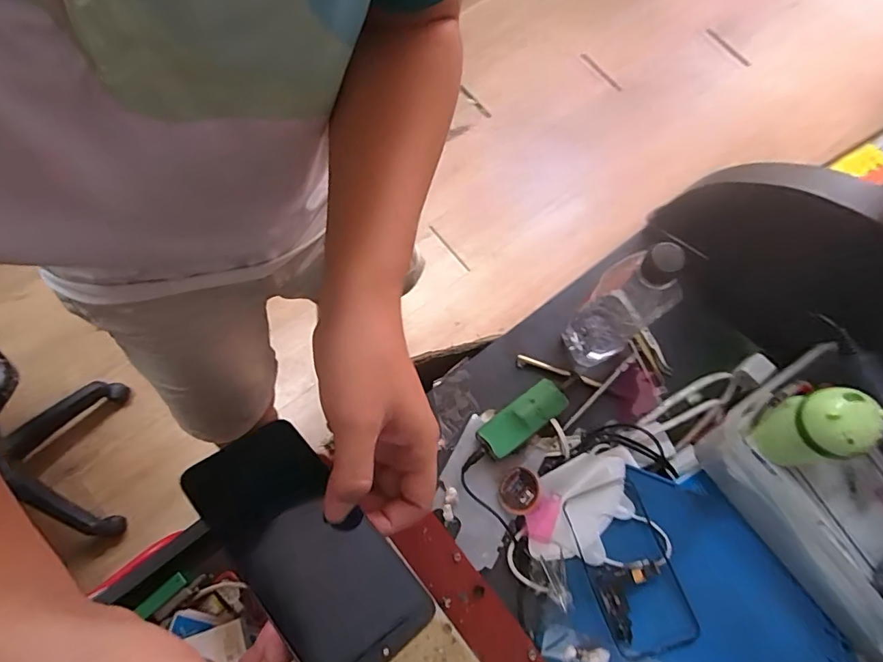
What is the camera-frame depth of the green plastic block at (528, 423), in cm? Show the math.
Edges: (485, 448), (561, 389)
Physical size across the view ≈ 10.2 cm
Size in pixels = √((561 − 485)² + (448 − 389)²) = 96 px
Focal length ≈ 490 px
Distance = focal length × physical size ÷ size in pixels = 490 × 10.2 ÷ 96 = 52.1 cm
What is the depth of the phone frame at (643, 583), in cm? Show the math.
Edges: (629, 484), (686, 645)
Physical size across the view ≈ 16.0 cm
Size in pixels = √((686 − 629)² + (645 − 484)²) = 171 px
Distance = focal length × physical size ÷ size in pixels = 490 × 16.0 ÷ 171 = 45.8 cm
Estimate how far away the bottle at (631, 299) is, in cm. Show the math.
Edges: (567, 352), (684, 250)
Physical size across the view ≈ 14.8 cm
Size in pixels = √((684 − 567)² + (352 − 250)²) = 155 px
Distance = focal length × physical size ÷ size in pixels = 490 × 14.8 ÷ 155 = 46.8 cm
